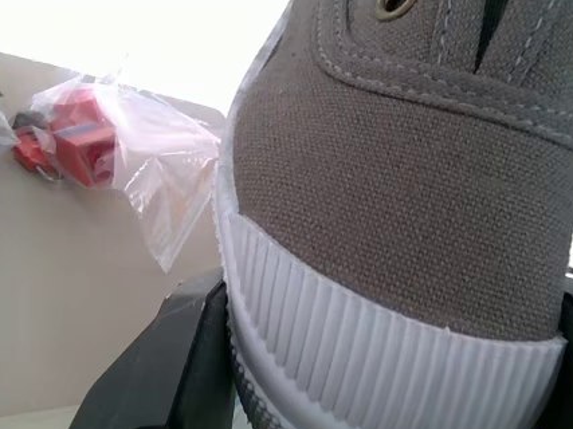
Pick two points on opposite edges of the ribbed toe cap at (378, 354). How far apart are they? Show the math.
True size ≈ 4.5 cm
Edges: (232, 298), (534, 414)
Size in pixels = √((534 − 232)² + (414 − 298)²) = 324 px
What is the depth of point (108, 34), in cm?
63.5
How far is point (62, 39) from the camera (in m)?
0.61
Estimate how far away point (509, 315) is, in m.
0.07
